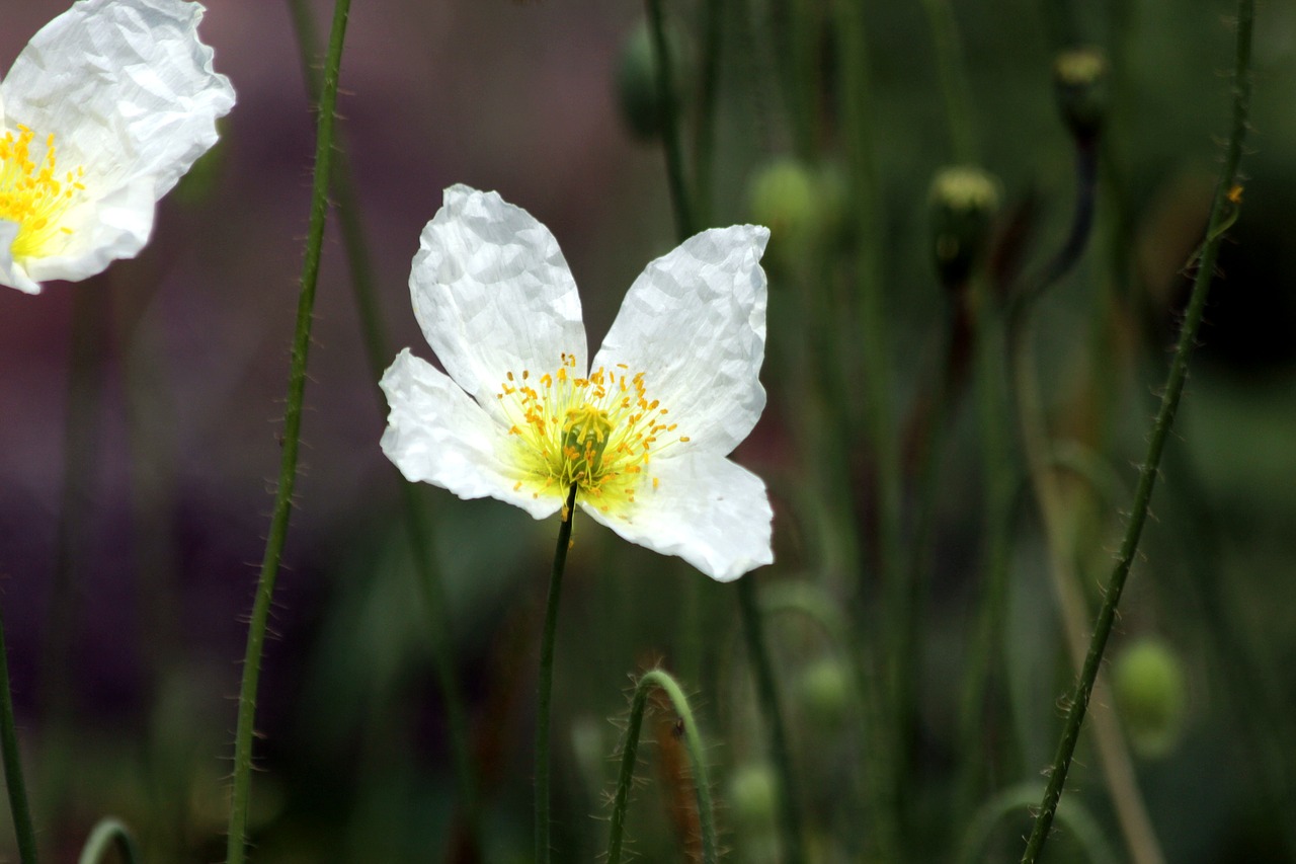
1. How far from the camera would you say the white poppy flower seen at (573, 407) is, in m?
Roughly 0.269 m.
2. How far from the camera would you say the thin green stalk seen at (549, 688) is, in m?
Roughly 0.234 m.
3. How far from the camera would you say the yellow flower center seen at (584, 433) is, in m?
Roughly 0.264 m.
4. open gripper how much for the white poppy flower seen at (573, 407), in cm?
It's about 5.0 cm across.
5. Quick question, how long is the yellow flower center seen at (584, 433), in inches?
I make the yellow flower center seen at (584, 433) about 1.0 in.
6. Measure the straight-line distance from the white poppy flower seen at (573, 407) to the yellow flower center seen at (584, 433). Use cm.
approx 0.7 cm
